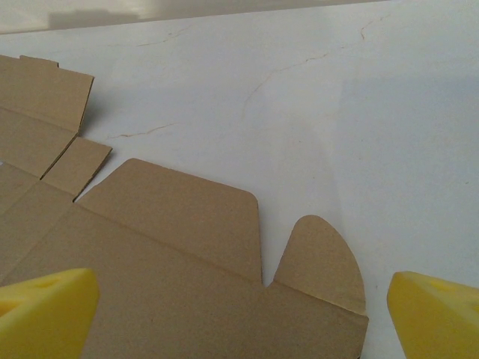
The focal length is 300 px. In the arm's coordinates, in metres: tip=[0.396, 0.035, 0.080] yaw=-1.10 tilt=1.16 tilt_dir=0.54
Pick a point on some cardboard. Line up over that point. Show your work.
Cardboard: pixel (165, 247)
Going straight down, the gripper lands at: (262, 332)
Offset right in the image ≈ -0.059 m
Offset up in the image ≈ 0.050 m
Image right, in the arm's axes = (cos(yaw), sin(yaw)) = (cos(-1.10), sin(-1.10)) = (0.454, -0.891)
Image up, in the arm's axes = (-sin(yaw), cos(yaw)) = (0.891, 0.454)
Move = offset right × image right + offset up × image up = -0.059 × (0.454, -0.891) + 0.050 × (0.891, 0.454) = (0.018, 0.075) m
Goal = tip + move = (0.396, 0.035) + (0.018, 0.075) = (0.414, 0.110) m
Length of the move = √(0.018² + 0.075²) = 0.077 m
Already lined up (within 0.02 m)? 0.077 ≥ 0.02, so no
